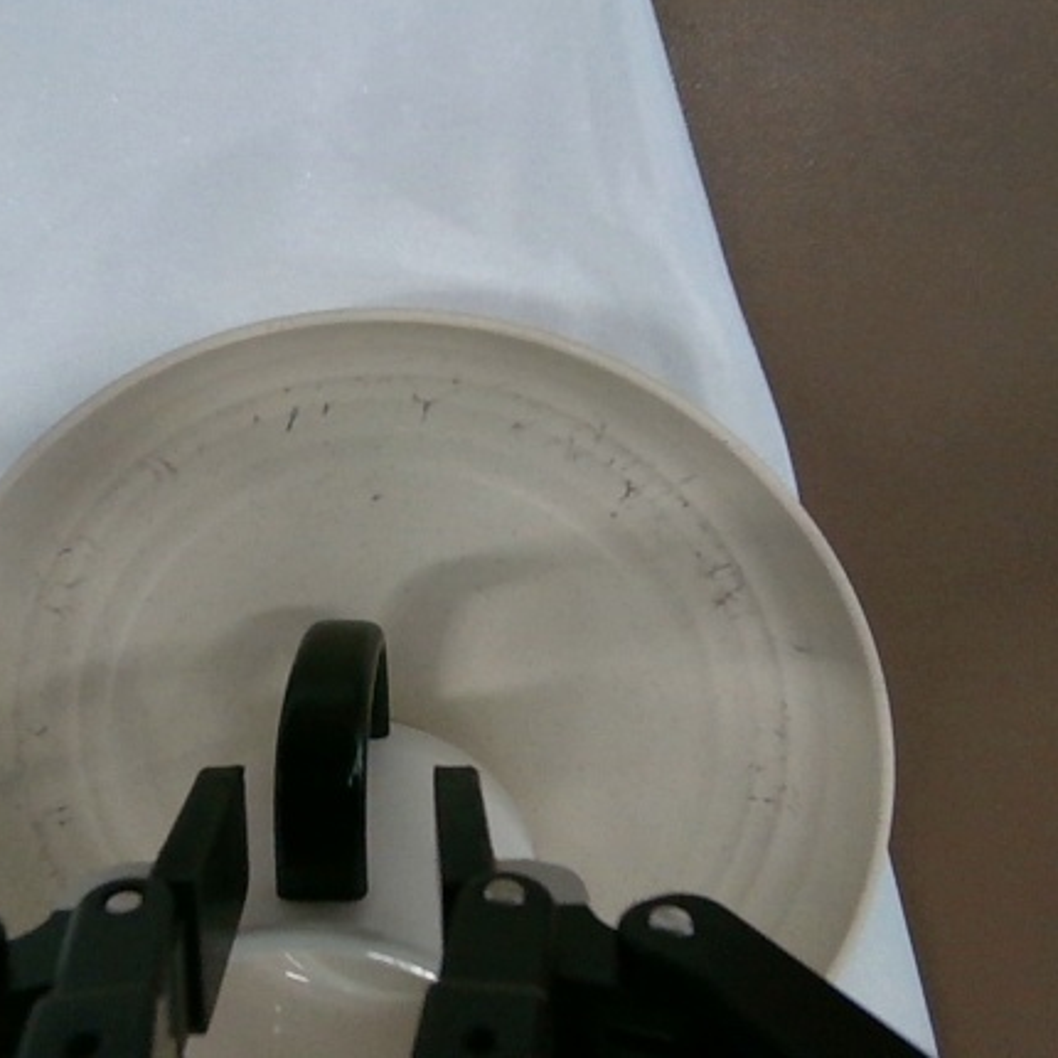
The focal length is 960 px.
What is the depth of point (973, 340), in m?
0.22
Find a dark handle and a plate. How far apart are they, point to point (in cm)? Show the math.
Dark handle: at (330, 751), depth ≈ 16.9 cm
Plate: at (589, 544), depth ≈ 22.8 cm
Difference across the image ≈ 6.6 cm
Depth difference = 22.8 − 16.9 = 5.9 cm
Straight-line distance = √(difference across the image² + depth difference²) = √(6.6² + 5.9²) = 8.9 cm
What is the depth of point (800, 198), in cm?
22.0
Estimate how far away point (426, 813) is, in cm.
19.9
